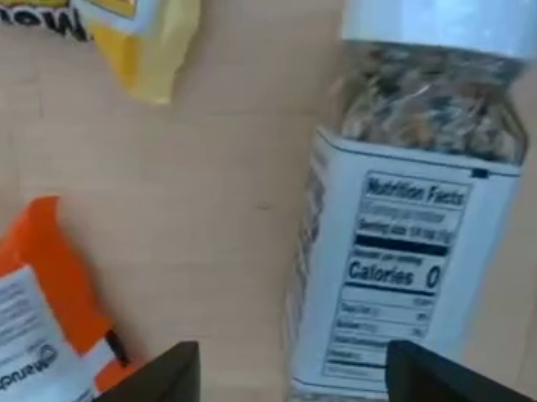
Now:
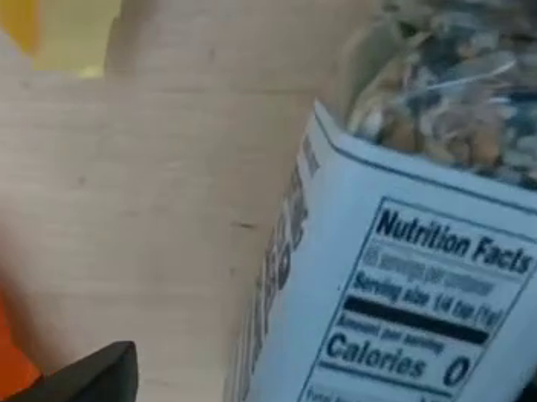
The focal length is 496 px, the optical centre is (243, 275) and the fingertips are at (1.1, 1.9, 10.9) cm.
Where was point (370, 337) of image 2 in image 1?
[374, 260]
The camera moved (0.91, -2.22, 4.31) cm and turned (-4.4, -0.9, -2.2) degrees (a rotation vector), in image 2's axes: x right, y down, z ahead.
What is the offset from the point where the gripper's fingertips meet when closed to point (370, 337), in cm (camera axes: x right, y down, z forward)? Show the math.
Match in image 1: (374, 260)
Lens distortion: small
Corrected for the turn = (374, 260) rotated by (4.4, 0.9, 2.2) degrees = (384, 227)
Disparity in y = 227 − 337 = -110 px
Pixels from centre = 227 − 275 = -48 px
Depth = (focal length × move down − pixels from centre × move ahead) ÷ disparity = (496 × (-2.22) − (-48) × 4.31) ÷ (-110) = (-1101.12 − (-206.88)) ÷ (-110) = -894.24 ÷ (-110) = 8.1 cm
Right of the camera = (x − centre x) × depth ÷ focal length = (370 − 243) × 8.1 ÷ 496 = 2.1 cm
Down from the camera = (y − centre y) × depth ÷ focal length = (337 − 275) × 8.1 ÷ 496 = 1.0 cm
Offset = (right, down, depth) − fingertips = (2.1, 1.0, 8.1) − (1.1, 1.9, 10.9) = (1.0, -0.9, -2.8) cm
Between the fingers? maybe
